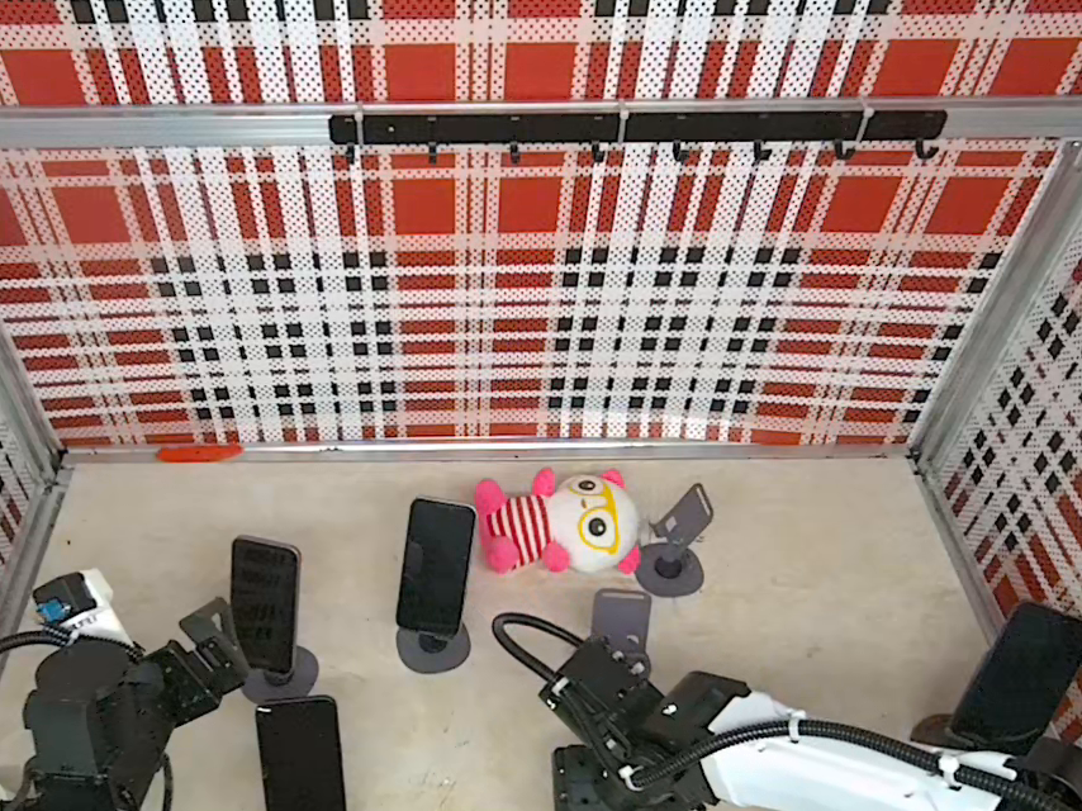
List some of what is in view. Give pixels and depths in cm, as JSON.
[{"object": "black phone", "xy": [439, 544], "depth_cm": 94.6}, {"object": "pink striped plush toy", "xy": [589, 522], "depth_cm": 105.8}, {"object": "grey phone stand", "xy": [421, 650], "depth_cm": 103.8}, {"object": "grey phone stand", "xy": [621, 613], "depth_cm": 96.1}, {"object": "grey phone stand", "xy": [300, 683], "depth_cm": 101.3}, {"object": "black phone", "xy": [266, 574], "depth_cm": 92.4}]
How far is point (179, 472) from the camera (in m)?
1.235
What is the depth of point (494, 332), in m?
1.163
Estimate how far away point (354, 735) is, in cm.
97.1
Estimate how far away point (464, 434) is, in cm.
128.4
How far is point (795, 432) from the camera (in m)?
1.263
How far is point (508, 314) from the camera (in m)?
1.134
